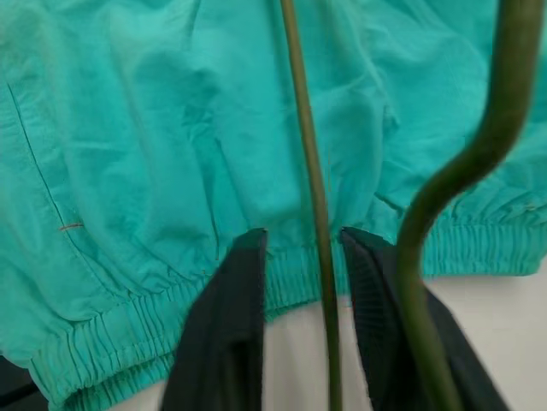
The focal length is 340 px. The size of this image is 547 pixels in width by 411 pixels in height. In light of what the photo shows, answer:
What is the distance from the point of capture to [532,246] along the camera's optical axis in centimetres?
11.2

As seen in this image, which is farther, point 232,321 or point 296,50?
point 296,50

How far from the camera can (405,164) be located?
0.11m

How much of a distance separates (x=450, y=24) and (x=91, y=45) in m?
0.13

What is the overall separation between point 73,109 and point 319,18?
90 millimetres

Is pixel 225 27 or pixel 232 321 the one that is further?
pixel 225 27

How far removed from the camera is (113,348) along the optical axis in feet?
0.34

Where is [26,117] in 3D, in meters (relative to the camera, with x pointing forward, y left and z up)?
(0.117, 0.087, 0.031)

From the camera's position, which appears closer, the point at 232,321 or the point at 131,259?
the point at 232,321

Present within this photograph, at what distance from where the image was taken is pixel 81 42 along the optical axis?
0.12 metres

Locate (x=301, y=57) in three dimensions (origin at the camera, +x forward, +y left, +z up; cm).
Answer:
(11.1, -1.0, 4.9)

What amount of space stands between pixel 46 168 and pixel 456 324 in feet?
0.42

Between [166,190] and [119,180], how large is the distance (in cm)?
1.8

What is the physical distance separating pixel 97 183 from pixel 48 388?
67mm

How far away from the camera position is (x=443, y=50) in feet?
0.40

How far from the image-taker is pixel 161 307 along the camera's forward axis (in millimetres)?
108

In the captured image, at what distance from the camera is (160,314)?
108 mm

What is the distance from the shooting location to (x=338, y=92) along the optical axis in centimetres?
10.9

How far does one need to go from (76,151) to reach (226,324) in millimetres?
86

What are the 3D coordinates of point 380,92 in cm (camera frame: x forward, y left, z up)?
(10.9, -3.6, 3.7)

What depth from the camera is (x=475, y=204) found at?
4.45 inches
